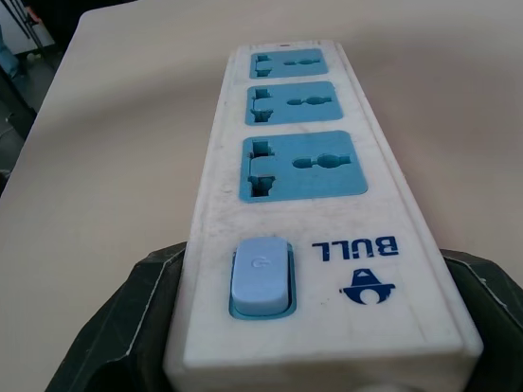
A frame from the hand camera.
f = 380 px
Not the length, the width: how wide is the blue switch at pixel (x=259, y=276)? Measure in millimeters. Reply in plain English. The real-world width of the blue switch at pixel (x=259, y=276) is close to 12 millimeters.
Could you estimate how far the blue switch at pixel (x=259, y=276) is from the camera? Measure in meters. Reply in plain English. The blue switch at pixel (x=259, y=276) sits 0.069 meters from the camera.
